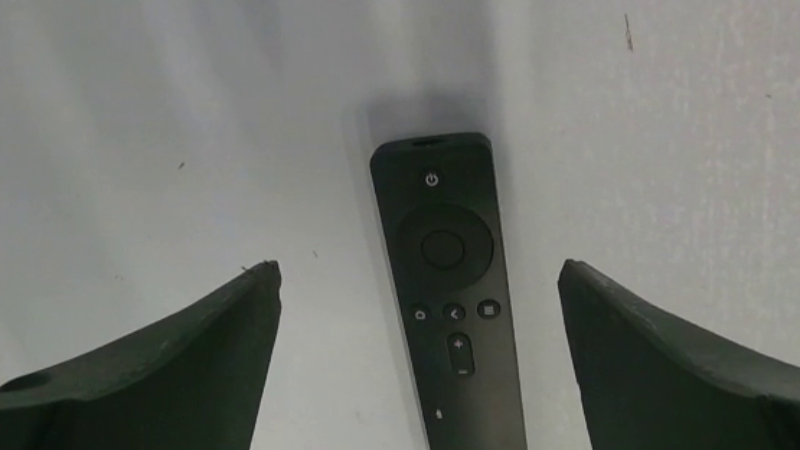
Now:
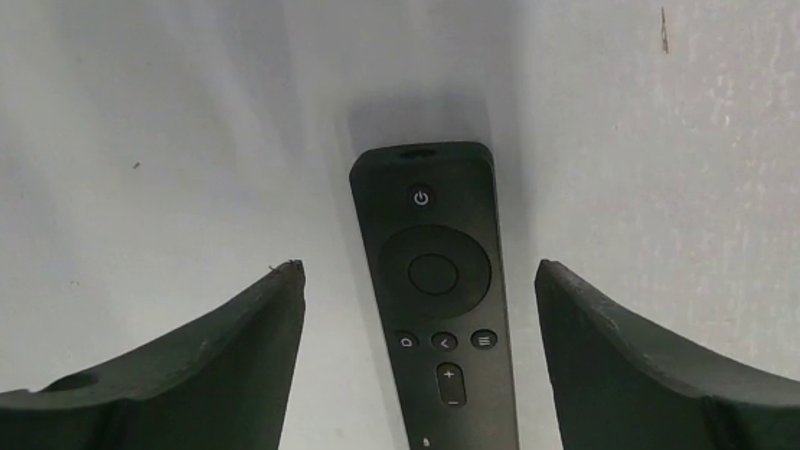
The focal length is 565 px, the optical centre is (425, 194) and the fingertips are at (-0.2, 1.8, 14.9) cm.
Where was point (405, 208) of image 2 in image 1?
[418, 189]
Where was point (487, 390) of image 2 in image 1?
[493, 358]
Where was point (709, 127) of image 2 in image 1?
[672, 113]
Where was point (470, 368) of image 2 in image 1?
[477, 337]
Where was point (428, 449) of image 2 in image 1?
[441, 421]
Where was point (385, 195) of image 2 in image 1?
[400, 179]
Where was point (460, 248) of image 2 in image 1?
[466, 224]
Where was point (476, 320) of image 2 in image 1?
[481, 291]
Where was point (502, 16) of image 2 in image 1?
[492, 25]
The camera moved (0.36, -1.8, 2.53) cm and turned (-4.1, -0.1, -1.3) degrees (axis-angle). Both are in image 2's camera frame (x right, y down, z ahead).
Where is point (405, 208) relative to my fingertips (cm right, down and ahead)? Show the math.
In image 1: (418, 189)
Lens distortion: small
With the camera's turn undone = (418, 189) rotated by (4.1, 0.1, 1.3) degrees = (420, 148)
Parallax in y = 148 − 208 = -60 px
Pixels from centre = 148 − 194 = -46 px
Depth = (focal length × move down − pixels from centre × move ahead) ÷ parallax = (565 × (-1.8) − (-46) × 2.53) ÷ (-60) = (-1017 − (-116.38)) ÷ (-60) = -900.62 ÷ (-60) = 15.0 cm
Right of the camera = (x − centre x) × depth ÷ focal length = (405 − 425) × 15.0 ÷ 565 = -0.5 cm
Down from the camera = (y − centre y) × depth ÷ focal length = (208 − 194) × 15.0 ÷ 565 = 0.4 cm
From the fingertips = (right, down, depth) − fingertips = (-0.5, 0.4, 15.0) − (-0.2, 1.8, 14.9) = (-0.3, -1.4, 0.1) cm
Would the fingertips close on that exact spot? maybe
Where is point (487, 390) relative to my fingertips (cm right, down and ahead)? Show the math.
In image 1: (493, 358)
Lens distortion: small
With the camera's turn undone = (493, 358) rotated by (4.1, 0.1, 1.3) degrees = (490, 316)
Parallax in y = 316 − 390 = -74 px
Pixels from centre = 316 − 194 = 122 px
Depth = (focal length × move down − pixels from centre × move ahead) ÷ parallax = (565 × (-1.8) − 122 × 2.53) ÷ (-74) = (-1017 − 308.66) ÷ (-74) = -1325.66 ÷ (-74) = 17.9 cm
Right of the camera = (x − centre x) × depth ÷ focal length = (487 − 425) × 17.9 ÷ 565 = 2.0 cm
Down from the camera = (y − centre y) × depth ÷ focal length = (390 − 194) × 17.9 ÷ 565 = 6.2 cm
From the fingertips = (right, down, depth) − fingertips = (2.0, 6.2, 17.9) − (-0.2, 1.8, 14.9) = (2.2, 4.4, 3.0) cm
Would the fingertips close on that exact spot? no
